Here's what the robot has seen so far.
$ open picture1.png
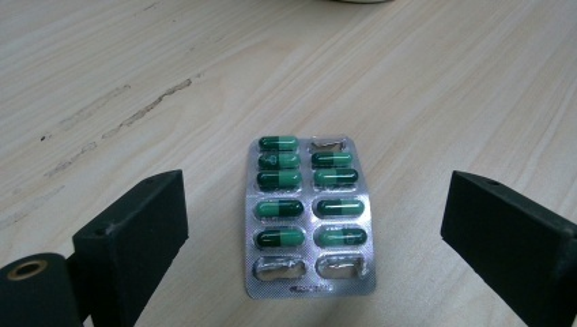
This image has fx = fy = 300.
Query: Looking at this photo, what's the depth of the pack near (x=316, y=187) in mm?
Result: 147 mm.
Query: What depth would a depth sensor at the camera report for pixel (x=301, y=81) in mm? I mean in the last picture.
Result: 189 mm.
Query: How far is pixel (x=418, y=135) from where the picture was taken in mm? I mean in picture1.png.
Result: 173 mm.
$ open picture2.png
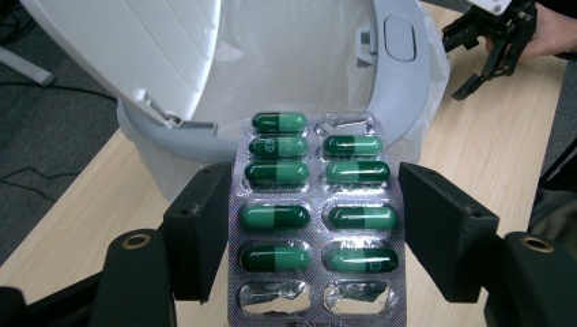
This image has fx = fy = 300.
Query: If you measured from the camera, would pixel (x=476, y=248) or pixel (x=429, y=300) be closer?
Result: Pixel (x=476, y=248).
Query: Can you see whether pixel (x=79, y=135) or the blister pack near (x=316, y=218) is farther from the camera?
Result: Pixel (x=79, y=135).
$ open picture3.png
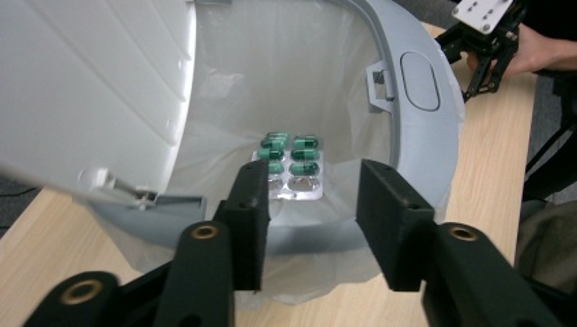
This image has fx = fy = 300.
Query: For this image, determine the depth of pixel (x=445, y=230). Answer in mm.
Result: 70 mm.
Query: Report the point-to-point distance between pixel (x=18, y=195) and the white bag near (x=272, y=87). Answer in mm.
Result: 1263 mm.
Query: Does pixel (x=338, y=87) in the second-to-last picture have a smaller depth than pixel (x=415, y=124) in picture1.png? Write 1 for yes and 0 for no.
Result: 0
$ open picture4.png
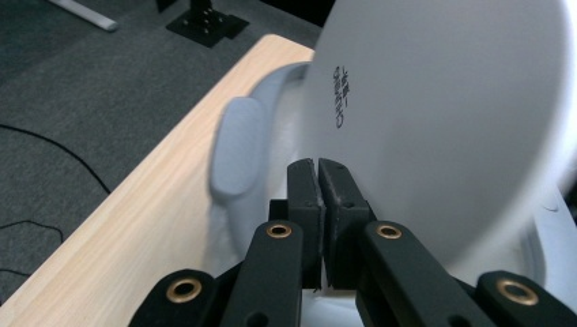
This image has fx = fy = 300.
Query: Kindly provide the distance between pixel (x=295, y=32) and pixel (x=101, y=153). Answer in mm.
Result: 1236 mm.
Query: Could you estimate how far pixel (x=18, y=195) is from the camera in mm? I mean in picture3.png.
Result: 1052 mm.
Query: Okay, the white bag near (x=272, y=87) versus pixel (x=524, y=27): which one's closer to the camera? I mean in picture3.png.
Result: The white bag near (x=272, y=87).
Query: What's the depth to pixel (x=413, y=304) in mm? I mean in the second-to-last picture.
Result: 351 mm.
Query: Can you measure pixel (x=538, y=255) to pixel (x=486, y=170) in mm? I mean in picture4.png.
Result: 110 mm.
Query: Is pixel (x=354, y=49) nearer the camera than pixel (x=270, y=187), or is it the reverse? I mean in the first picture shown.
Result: Pixel (x=270, y=187).
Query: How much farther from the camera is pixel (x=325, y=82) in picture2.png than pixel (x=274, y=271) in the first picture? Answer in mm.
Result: 152 mm.
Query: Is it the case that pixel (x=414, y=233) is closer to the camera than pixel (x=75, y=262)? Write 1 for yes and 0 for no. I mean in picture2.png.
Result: 1
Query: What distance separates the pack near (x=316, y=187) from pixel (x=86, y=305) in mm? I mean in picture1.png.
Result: 104 mm.
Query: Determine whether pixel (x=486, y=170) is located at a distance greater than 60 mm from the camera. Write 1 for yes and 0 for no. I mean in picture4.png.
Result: 1
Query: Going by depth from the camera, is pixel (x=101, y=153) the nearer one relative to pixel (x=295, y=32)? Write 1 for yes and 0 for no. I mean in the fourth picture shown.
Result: 1
